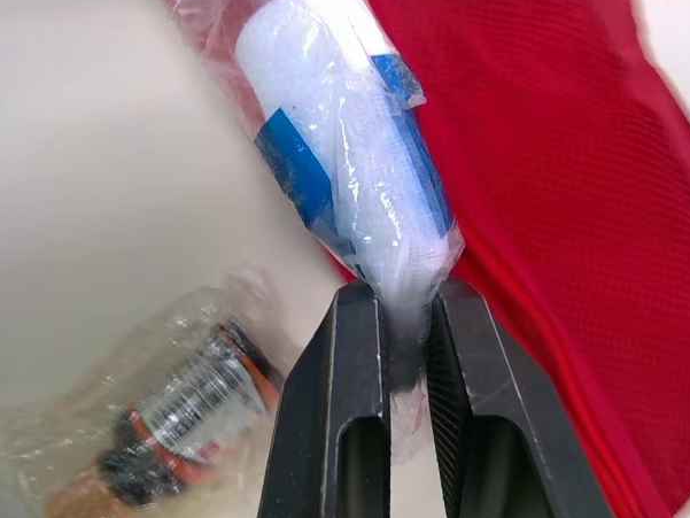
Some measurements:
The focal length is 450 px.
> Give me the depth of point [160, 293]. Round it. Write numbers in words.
Thirteen centimetres
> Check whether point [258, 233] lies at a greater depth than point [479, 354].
Yes
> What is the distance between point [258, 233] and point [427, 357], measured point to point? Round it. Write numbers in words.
Seven centimetres
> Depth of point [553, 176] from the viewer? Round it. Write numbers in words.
Sixteen centimetres
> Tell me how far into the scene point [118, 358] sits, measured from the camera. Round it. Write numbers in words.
Twelve centimetres
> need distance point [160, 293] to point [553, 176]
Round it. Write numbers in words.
Thirteen centimetres
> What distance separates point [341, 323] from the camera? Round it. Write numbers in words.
Seven centimetres
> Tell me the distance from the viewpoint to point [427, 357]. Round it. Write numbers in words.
Eight centimetres
